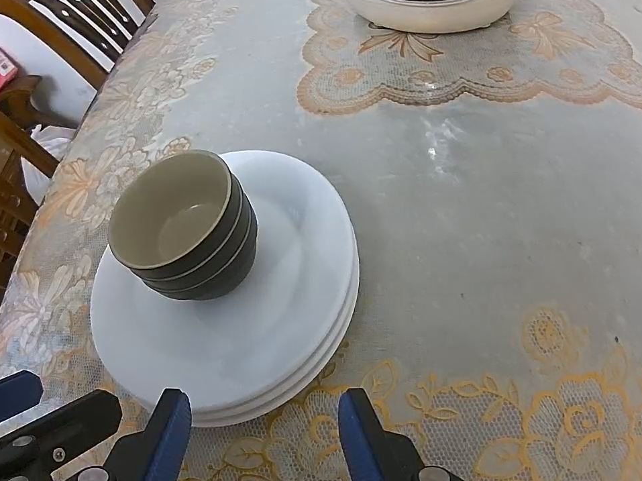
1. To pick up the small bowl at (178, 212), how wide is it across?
5.9 cm.
